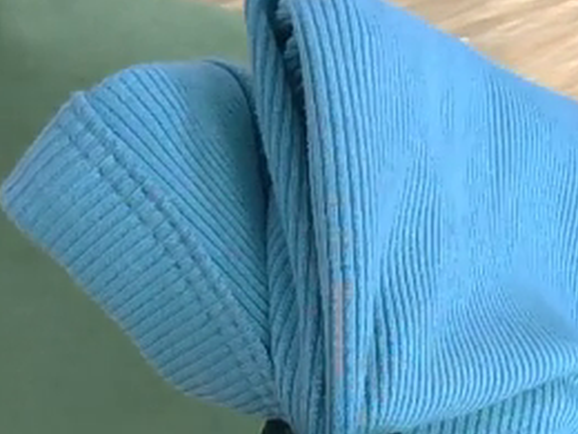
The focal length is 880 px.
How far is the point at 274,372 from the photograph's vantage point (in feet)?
0.378

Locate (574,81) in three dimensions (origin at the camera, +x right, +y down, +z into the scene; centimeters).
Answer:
(14.4, -6.8, 43.8)

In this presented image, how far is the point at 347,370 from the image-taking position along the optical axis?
0.370 feet

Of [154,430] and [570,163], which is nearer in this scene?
[570,163]

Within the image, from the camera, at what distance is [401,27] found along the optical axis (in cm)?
12.8

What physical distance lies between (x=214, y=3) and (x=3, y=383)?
0.514 ft

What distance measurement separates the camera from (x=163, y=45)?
0.310m

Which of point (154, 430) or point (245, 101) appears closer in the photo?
point (245, 101)

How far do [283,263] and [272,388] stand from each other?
17 mm

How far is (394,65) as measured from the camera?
0.412 feet

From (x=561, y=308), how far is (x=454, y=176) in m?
0.036

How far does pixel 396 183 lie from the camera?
12.3cm

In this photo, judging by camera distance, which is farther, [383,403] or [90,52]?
[90,52]

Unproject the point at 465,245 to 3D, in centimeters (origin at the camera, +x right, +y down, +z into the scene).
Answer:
(2.8, 0.5, 13.6)

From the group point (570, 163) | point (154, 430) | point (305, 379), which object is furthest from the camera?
point (154, 430)

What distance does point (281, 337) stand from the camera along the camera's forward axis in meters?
0.115

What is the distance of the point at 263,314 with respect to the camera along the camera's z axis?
0.116 m

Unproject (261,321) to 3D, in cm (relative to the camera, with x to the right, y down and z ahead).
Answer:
(-0.4, 1.4, 11.5)

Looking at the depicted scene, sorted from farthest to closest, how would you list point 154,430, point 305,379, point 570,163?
point 154,430, point 570,163, point 305,379

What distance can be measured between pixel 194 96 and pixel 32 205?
26 mm

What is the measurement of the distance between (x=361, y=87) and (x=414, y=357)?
0.038 metres

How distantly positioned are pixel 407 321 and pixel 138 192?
0.041 meters

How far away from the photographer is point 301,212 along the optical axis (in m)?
0.116
